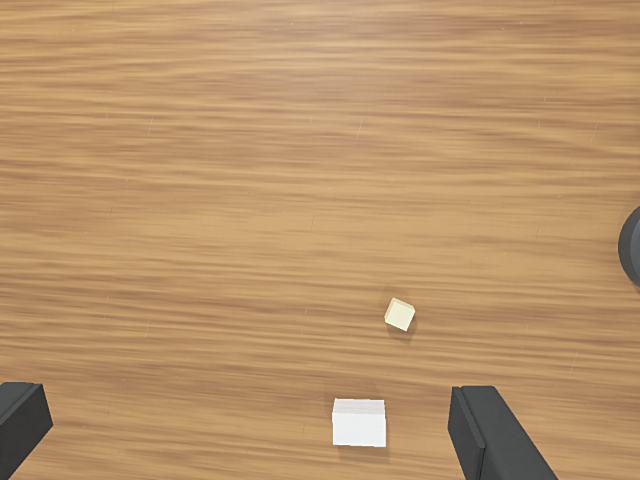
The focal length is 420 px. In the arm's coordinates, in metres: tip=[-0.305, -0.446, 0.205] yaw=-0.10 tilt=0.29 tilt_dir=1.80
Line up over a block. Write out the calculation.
Block: pixel (399, 314)
Going straight down, the gripper lands at: (338, 259)
Offset right in the image ≈ 0.055 m
Offset up in the image ≈ -0.046 m
Image right, in the arm's axes = (cos(yaw), sin(yaw)) = (cos(-0.10), sin(-0.10)) = (0.995, -0.100)
Image up, in the arm's axes = (-sin(yaw), cos(yaw)) = (0.100, 0.995)
Move = offset right × image right + offset up × image up = 0.055 × (0.995, -0.100) + (-0.046) × (0.100, 0.995) = (0.050, -0.051) m
New position = tip + move = (-0.305, -0.446) + (0.050, -0.051) = (-0.255, -0.497) m
Distance to move = √(0.050² + (-0.051)²) = 0.071 m
Lined up before moving (within 0.02 m)? 0.071 ≥ 0.02, so no
